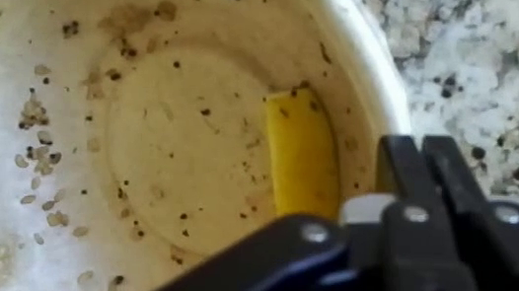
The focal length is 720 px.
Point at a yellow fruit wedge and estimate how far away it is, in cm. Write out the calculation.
Location: (299, 128)
Edges: (270, 158), (336, 150)
Apparent size = √((336 - 270)² + (158 - 150)²) = 66 px
Real size ≈ 2.0 cm
Distance from the camera = focal length × real size / apparent size = 720 × 2.0 / 66 = 21.8 cm
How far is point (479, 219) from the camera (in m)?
0.13
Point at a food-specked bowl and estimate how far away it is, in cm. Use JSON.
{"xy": [119, 2], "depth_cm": 23.4}
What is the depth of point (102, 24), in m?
0.24
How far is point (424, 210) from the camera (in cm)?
13.0
